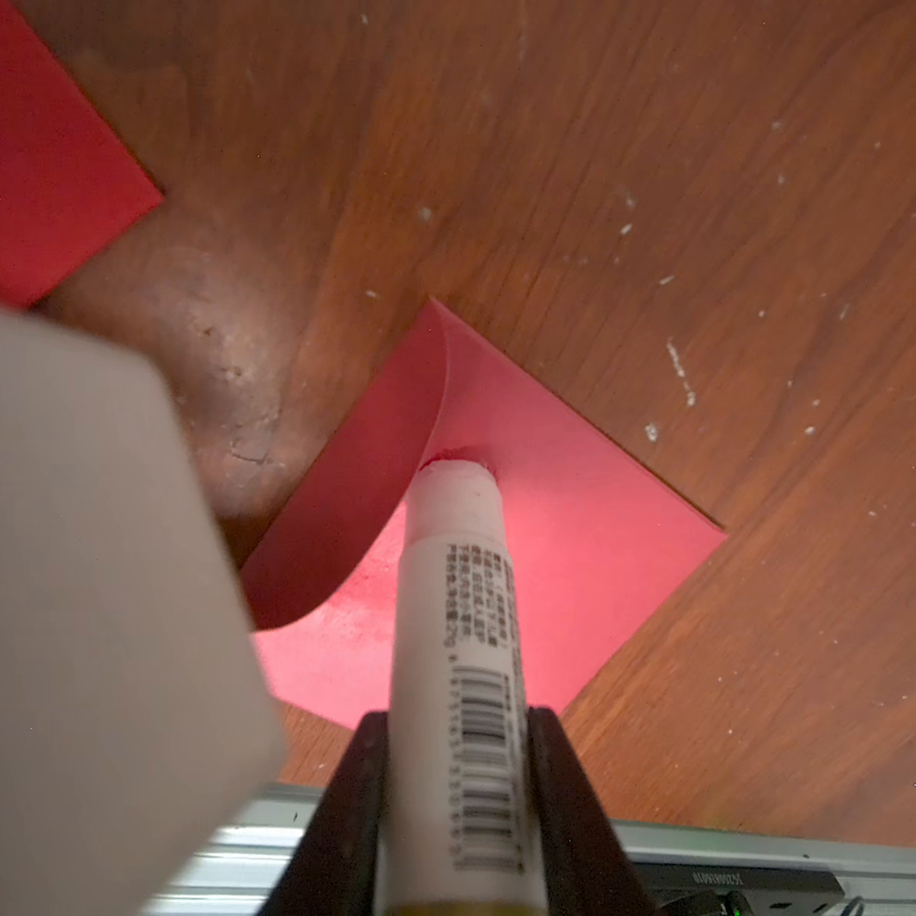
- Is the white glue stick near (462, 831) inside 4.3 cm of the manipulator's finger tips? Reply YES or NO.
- YES
